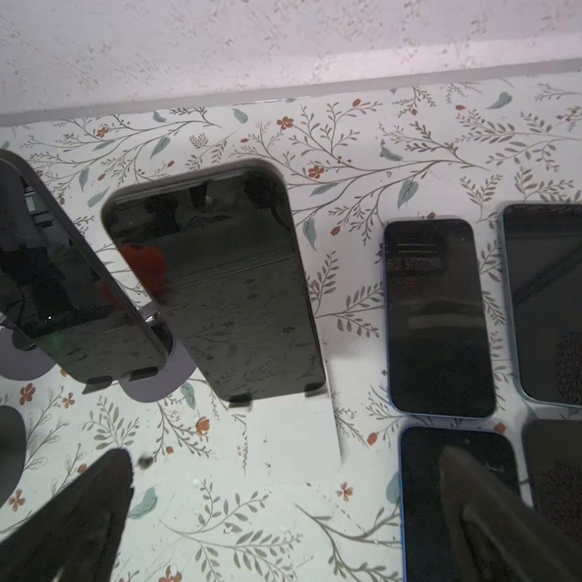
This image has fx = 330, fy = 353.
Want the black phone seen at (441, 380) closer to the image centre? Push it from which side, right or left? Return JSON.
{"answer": "right"}
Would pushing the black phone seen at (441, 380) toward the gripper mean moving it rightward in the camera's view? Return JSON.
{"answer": "no"}
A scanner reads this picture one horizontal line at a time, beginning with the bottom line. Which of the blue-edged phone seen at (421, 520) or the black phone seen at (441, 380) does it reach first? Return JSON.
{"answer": "the blue-edged phone"}
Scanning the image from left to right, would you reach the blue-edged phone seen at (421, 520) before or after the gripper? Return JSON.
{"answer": "after"}
